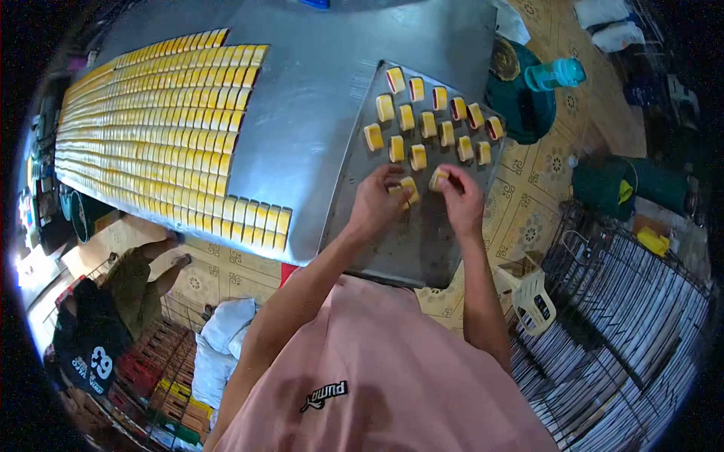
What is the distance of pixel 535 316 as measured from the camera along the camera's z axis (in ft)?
4.000

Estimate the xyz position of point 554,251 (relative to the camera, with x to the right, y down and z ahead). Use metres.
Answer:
(1.464, 0.195, 1.417)

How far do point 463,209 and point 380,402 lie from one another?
321 mm

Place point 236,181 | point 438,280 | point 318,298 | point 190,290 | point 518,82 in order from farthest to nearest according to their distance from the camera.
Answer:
point 190,290, point 518,82, point 438,280, point 236,181, point 318,298

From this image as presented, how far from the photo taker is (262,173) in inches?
17.16

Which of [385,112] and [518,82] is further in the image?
[518,82]

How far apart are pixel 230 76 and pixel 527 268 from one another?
200.5cm

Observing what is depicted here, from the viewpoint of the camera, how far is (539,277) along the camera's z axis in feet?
4.039

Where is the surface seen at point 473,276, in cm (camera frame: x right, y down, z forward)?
(17.9, 8.6, 37.2)

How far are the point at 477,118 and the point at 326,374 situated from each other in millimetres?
514

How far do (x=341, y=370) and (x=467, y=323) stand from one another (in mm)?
253

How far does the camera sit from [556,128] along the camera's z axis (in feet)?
3.722

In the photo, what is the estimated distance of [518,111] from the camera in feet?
2.208

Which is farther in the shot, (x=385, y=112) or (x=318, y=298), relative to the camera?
(x=385, y=112)

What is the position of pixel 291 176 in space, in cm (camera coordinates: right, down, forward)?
(-16.3, -10.3, 44.7)

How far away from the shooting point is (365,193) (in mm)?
378

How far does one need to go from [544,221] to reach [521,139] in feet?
3.160

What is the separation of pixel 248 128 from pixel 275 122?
0.203 ft

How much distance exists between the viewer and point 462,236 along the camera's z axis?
0.384 metres

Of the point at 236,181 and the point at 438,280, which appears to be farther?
the point at 438,280

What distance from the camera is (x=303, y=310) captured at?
31.8cm

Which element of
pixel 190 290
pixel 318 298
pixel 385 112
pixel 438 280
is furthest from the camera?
pixel 190 290

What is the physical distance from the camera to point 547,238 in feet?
4.577
